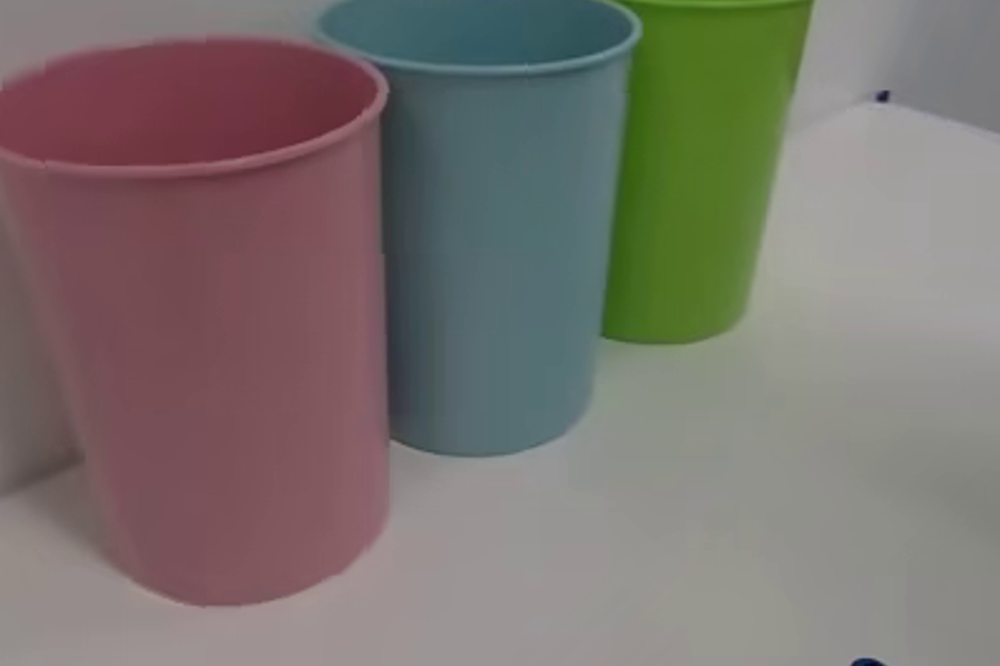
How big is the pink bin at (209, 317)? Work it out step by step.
True size ≈ 26.6 cm
Edge pixels: (180, 41), (184, 602)
Size in the image = √((184 − 180)² + (602 − 41)²) = 561 px
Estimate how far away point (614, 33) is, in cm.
51.7
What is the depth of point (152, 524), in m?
0.448
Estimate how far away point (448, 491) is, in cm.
54.3
